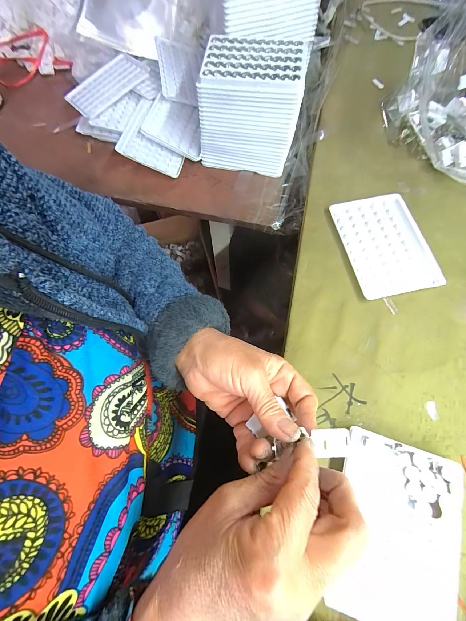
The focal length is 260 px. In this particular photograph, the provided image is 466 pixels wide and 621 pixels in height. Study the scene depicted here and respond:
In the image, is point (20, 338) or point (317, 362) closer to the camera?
point (20, 338)

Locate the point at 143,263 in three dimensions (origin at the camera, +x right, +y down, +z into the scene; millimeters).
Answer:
(-103, -54, 299)

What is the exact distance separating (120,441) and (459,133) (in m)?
0.51

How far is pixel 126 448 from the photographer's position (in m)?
0.21

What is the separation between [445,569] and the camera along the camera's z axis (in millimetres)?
207

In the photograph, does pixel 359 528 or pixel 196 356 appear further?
pixel 196 356

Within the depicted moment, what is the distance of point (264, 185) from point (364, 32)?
1.145ft

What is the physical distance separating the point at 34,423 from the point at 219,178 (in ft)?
1.26

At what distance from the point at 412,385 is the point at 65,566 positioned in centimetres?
31.2

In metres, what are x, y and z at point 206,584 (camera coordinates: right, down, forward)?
(-0.014, 0.142, 0.135)

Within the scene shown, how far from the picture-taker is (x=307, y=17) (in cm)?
34.3

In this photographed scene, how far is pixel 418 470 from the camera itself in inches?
8.83

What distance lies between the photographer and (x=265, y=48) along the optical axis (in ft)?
1.04

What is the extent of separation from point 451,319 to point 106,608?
0.38 meters

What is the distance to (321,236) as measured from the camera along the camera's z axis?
320mm

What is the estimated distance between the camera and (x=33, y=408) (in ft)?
0.57

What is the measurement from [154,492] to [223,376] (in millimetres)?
173

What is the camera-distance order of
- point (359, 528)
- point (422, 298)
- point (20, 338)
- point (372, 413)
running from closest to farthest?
point (359, 528) < point (20, 338) < point (372, 413) < point (422, 298)

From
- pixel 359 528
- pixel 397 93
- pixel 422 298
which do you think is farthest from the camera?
pixel 397 93

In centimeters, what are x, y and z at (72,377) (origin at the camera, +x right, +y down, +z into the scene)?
(-11.9, 4.9, 19.3)

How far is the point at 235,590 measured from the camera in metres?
0.12

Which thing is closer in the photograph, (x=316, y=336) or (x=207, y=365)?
(x=207, y=365)

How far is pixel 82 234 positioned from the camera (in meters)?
0.25
